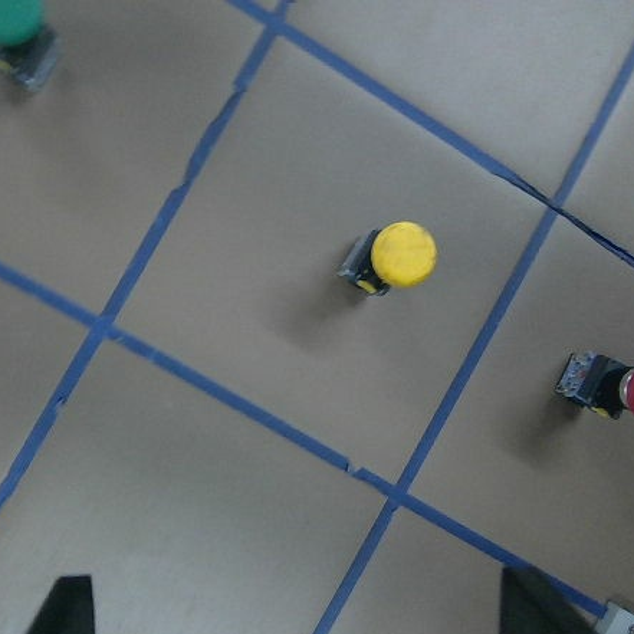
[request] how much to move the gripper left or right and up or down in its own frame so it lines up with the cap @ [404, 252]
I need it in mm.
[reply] You'd move 82 millimetres right and 91 millimetres up.
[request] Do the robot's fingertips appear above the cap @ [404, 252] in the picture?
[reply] No.
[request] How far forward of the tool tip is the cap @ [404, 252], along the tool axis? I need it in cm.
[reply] About 23.8 centimetres, forward only.
